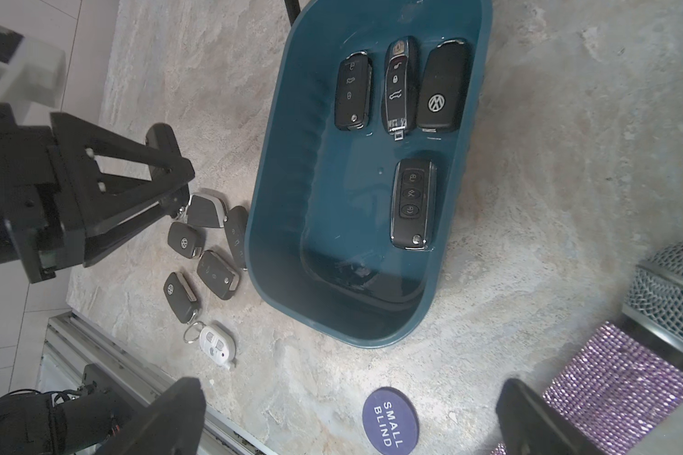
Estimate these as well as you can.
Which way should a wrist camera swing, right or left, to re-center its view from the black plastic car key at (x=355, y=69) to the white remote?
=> left
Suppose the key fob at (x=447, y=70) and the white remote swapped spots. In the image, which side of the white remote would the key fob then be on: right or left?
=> left
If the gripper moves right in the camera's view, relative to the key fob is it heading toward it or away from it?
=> toward it
